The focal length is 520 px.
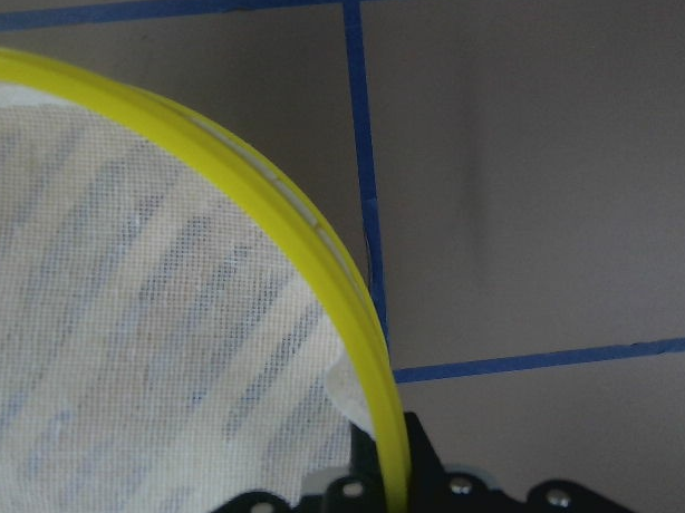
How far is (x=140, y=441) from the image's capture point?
0.503ft

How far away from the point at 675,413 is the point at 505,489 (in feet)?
0.42

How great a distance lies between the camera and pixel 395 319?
0.33 meters

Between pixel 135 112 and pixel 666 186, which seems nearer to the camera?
pixel 135 112

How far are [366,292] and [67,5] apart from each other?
0.26 metres

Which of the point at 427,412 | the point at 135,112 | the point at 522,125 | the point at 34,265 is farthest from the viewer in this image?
the point at 427,412

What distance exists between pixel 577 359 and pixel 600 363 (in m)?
0.02

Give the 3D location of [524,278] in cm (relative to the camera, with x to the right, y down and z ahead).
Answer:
(11.7, 1.4, 33.0)

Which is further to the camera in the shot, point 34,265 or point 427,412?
point 427,412

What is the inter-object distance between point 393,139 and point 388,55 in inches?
1.93

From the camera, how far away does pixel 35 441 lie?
0.506 feet

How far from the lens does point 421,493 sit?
0.373ft

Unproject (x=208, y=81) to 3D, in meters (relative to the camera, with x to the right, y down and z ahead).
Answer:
(-0.078, -0.102, 0.300)

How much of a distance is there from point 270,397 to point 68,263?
0.227 ft

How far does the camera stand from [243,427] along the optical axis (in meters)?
0.15

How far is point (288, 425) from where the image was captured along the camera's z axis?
0.15 m

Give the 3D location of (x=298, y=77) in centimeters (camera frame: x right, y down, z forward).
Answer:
(-2.6, -10.5, 30.2)

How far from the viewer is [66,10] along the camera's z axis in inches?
11.40

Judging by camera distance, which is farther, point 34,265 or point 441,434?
point 441,434

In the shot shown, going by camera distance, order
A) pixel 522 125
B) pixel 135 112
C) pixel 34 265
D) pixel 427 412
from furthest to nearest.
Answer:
pixel 427 412
pixel 522 125
pixel 34 265
pixel 135 112

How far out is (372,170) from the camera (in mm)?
313

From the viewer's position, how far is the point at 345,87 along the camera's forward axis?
0.30m

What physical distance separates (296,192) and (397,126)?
195 millimetres
